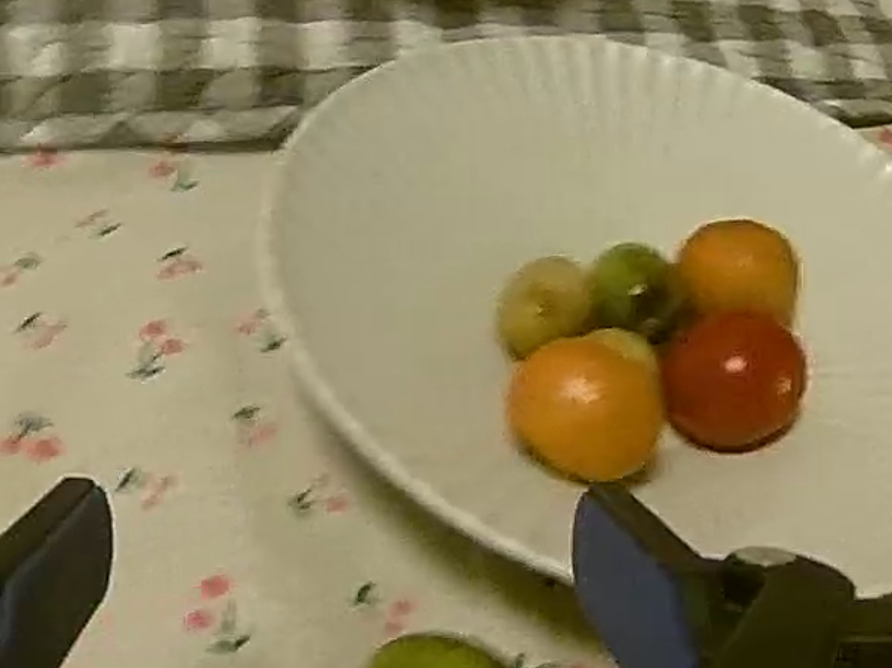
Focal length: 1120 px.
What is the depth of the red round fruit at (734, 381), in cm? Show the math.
Actual size ~ 3.4 cm
Opposite edges: (734, 312), (734, 449)
Size in pixels = 449 - 312 = 137 px
Depth = focal length * actual size / size in pixels = 1120 * 3.4 / 137 = 27.8 cm
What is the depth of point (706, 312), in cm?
28.9
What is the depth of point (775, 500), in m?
0.25
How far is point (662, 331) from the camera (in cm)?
28.2
